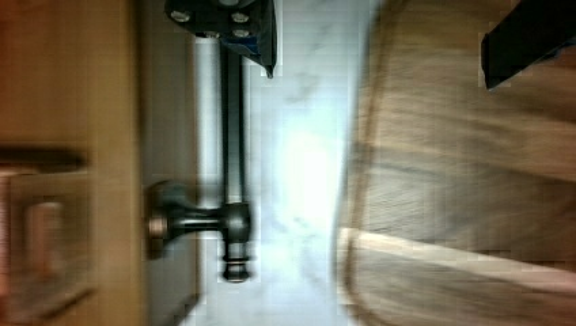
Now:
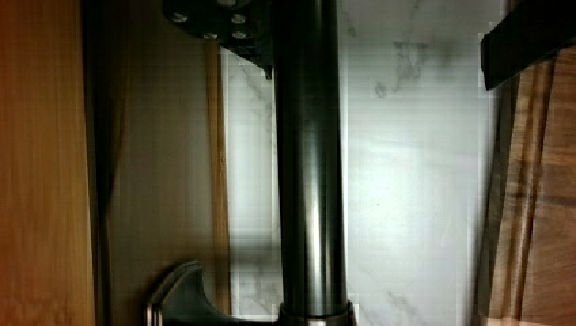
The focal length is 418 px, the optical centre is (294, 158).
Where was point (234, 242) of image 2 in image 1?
[201, 182]
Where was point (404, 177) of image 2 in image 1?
[300, 150]
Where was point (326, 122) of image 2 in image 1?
[239, 116]
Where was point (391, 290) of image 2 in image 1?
[290, 214]
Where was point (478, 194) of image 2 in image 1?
[341, 162]
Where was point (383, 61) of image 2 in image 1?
[292, 83]
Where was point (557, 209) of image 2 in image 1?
[378, 171]
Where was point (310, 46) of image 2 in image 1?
[233, 81]
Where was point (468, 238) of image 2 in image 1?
[333, 186]
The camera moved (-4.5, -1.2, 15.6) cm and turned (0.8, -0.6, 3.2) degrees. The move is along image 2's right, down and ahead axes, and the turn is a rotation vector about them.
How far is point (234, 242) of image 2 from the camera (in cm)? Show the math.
In image 1: (201, 182)
Lens distortion: small
With the camera's turn undone = (201, 182) rotated by (-0.8, 0.6, -3.2) degrees = (207, 193)
Disparity in y = 193 - 242 = -49 px
Pixels from centre = 193 - 158 = 35 px
Depth = (focal length * move down - pixels from centre * move ahead) / disparity = (418 * (-1.2) - 35 * 15.6) / (-49) = (-501.6 - 546) / (-49) = -1047.6 / (-49) = 21.4 cm
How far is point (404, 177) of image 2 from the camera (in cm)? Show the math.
In image 1: (300, 150)
Lens distortion: small
With the camera's turn undone = (300, 150) rotated by (-0.8, 0.6, -3.2) degrees = (304, 155)
Disparity in x = 304 - 404 = -100 px
Pixels from centre = 304 - 294 = 10 px
Depth = (focal length * move right - pixels from centre * move ahead) / disparity = (418 * (-4.5) - 10 * 15.6) / (-100) = (-1881 - 156) / (-100) = -2037 / (-100) = 20.4 cm
